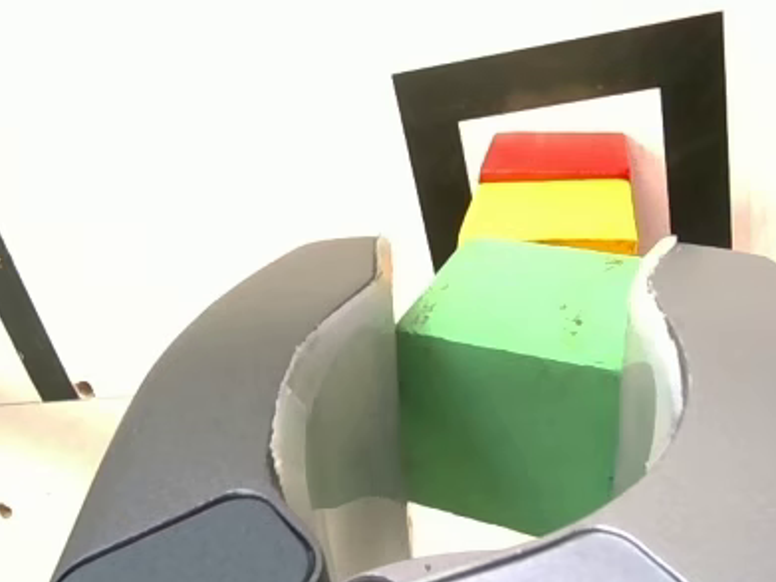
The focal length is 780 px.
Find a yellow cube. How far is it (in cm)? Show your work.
Location: (580, 213)
Opposite edges: (467, 216), (634, 216)
Size in the image = 634 − 467 = 167 px
Real size ≈ 4.1 cm
Distance from the camera = focal length × real size ÷ size in the image = 780 × 4.1 ÷ 167 = 19.1 cm
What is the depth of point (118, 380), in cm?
32.9
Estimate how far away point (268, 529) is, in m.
0.070
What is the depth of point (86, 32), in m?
0.258
